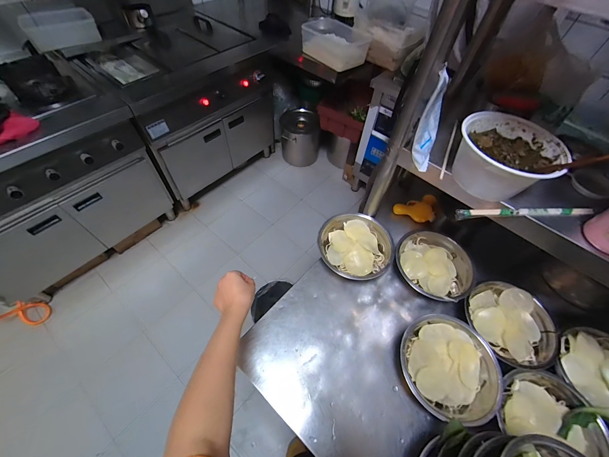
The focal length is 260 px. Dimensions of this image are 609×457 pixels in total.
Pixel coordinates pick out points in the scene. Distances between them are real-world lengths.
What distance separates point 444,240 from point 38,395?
6.107 feet

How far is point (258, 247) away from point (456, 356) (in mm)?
1217

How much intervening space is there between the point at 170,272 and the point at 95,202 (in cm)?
49.1

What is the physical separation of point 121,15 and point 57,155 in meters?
0.929

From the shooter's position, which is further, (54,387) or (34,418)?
(54,387)

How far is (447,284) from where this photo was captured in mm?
639

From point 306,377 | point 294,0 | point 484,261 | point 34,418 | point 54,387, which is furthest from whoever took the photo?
point 294,0

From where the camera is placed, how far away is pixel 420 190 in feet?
2.690

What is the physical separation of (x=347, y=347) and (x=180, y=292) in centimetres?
113.3

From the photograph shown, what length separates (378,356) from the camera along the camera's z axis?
56.9cm

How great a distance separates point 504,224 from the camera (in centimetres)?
47.3

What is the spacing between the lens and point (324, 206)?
1.800 meters

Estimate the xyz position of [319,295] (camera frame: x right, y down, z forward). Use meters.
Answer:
(0.038, 0.167, 0.644)

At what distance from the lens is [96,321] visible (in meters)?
1.369

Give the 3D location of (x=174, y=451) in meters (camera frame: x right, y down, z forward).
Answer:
(-0.130, 0.223, 0.259)

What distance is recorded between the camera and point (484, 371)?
52.9cm

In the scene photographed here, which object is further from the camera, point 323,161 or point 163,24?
point 323,161

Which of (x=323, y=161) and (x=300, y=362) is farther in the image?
(x=323, y=161)

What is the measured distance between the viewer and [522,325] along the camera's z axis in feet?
1.938

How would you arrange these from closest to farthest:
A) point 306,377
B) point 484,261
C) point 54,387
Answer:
1. point 306,377
2. point 484,261
3. point 54,387

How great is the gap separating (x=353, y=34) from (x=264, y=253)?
49.61 inches

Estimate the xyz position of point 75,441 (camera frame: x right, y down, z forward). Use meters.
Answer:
(-0.981, 0.913, 1.114)

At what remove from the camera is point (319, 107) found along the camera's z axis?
1606 millimetres
